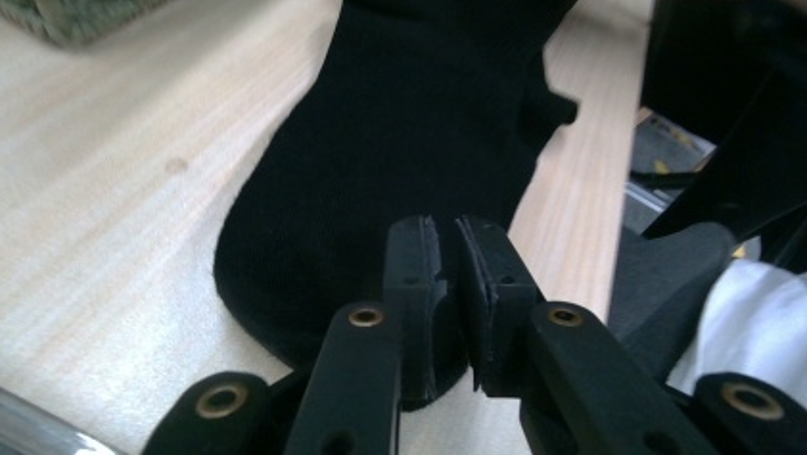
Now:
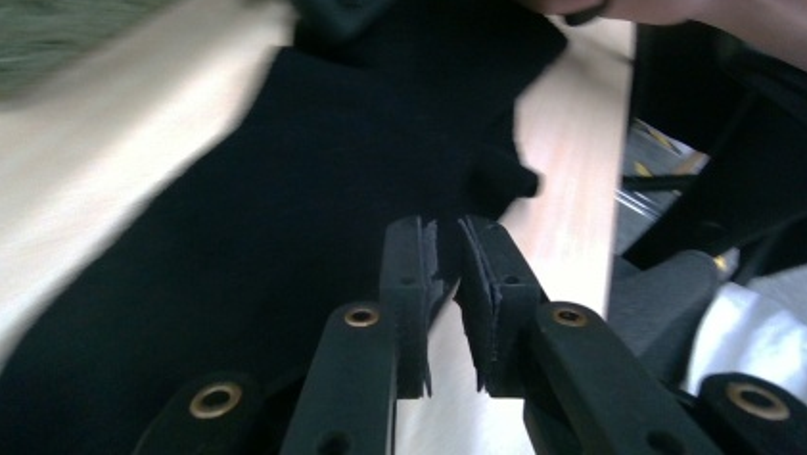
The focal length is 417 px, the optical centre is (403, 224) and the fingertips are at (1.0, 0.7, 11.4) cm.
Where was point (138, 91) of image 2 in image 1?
[191, 43]
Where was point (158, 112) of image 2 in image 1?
[208, 60]
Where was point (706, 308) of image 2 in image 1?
[716, 280]
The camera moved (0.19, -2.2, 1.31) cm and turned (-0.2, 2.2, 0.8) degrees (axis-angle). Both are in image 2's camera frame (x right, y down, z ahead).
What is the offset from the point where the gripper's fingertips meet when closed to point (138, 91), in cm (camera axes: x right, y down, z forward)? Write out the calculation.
Match in image 1: (191, 43)
Lens distortion: small
Without the rotation = (191, 43) rotated by (0.2, -2.2, -0.8) degrees = (167, 41)
Shift in y = 41 - 91 = -50 px
Pixels from centre = 41 - 224 = -183 px
Depth = (focal length · move down - pixels from centre · move ahead) / shift = (417 · (-2.2) - (-183) · 1.31) / (-50) = (-917.4 - (-239.73)) / (-50) = -677.67 / (-50) = 13.6 cm
Right of the camera ≈ -8.8 cm
Down from the camera ≈ -4.4 cm
From the fingertips = (right, down, depth) - fingertips = (-8.8, -4.4, 13.6) - (1.0, 0.7, 11.4) = (-9.8, -5.1, 2.2) cm
If I closed now, would that point be between the fingertips? no
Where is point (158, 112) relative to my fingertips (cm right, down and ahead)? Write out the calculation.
Match in image 1: (208, 60)
Lens distortion: small
Without the rotation = (208, 60) rotated by (0.2, -2.2, -0.8) degrees = (185, 58)
Shift in y = 58 - 112 = -54 px
Pixels from centre = 58 - 224 = -166 px
Depth = (focal length · move down - pixels from centre · move ahead) / shift = (417 · (-2.2) - (-166) · 1.31) / (-54) = (-917.4 - (-217.46)) / (-54) = -699.94 / (-54) = 13.0 cm
Right of the camera = (x - centre x) · depth / focal length = (158 - 403) · 13.0 / 417 = -7.6 cm
Down from the camera = (y - centre y) · depth / focal length = (112 - 224) · 13.0 / 417 = -3.5 cm
From the fingertips = (right, down, depth) - fingertips = (-7.6, -3.5, 13.0) - (1.0, 0.7, 11.4) = (-8.6, -4.2, 1.6) cm
If I closed now, would that point be between the fingertips? no
